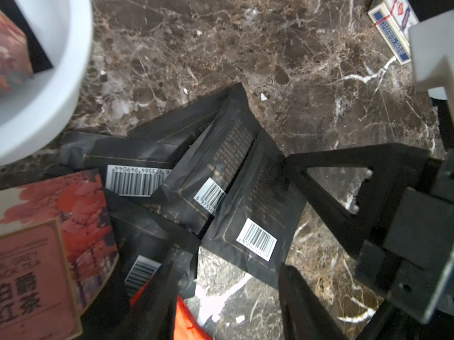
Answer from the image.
Query: Determine if the end effector, advanced 2.8 cm along its pointing direction, would still be short of the black foil sachet at 251,199.
Result: Yes.
Query: Is the black foil sachet at 251,199 further left than the gripper is?
Result: No.
